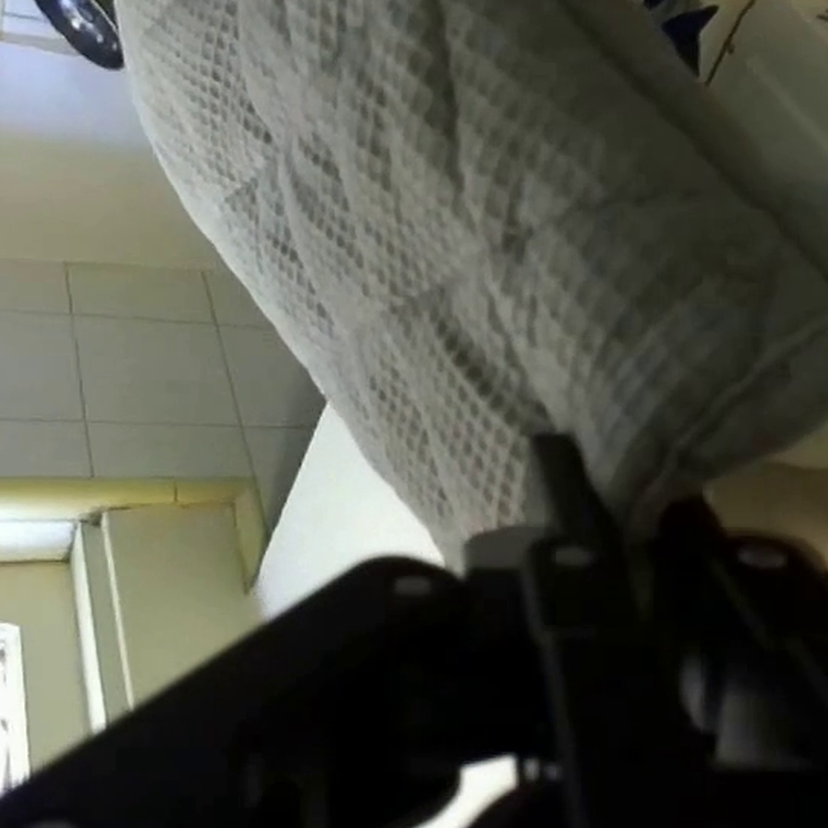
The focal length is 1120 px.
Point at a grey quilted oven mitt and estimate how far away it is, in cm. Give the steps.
Position in the image: (416, 97)
Opposite edges: (346, 419), (699, 92)
Size in the image = √((699 − 346)² + (419 − 92)²) = 481 px
Real size ≈ 7.8 cm
Distance = focal length × real size ÷ size in the image = 1120 × 7.8 ÷ 481 = 18.2 cm
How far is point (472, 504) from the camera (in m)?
0.174
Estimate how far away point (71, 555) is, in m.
0.722
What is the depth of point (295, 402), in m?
0.818
